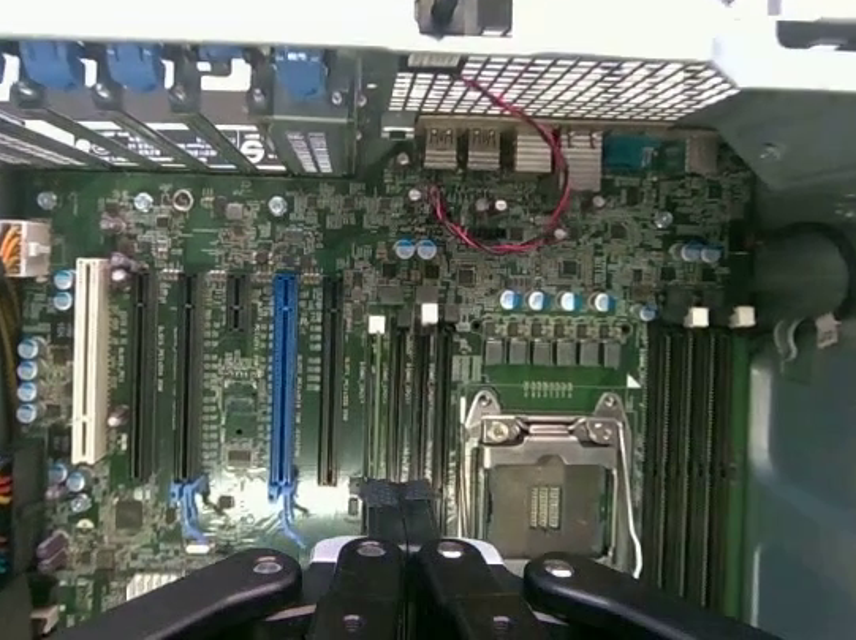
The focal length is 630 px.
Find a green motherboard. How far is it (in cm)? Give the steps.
Position in the image: (329, 283)
Endpoints: (39, 385), (744, 370)
Apparent size = sqrt((744 - 39)**2 + (385 - 370)**2) = 705 px
Real size ~ 31.5 cm
Distance = focal length * real size / apparent size = 630 * 31.5 / 705 = 28.1 cm
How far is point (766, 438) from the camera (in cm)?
27.3
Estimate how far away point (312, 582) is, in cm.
9.5
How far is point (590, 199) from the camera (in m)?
0.278
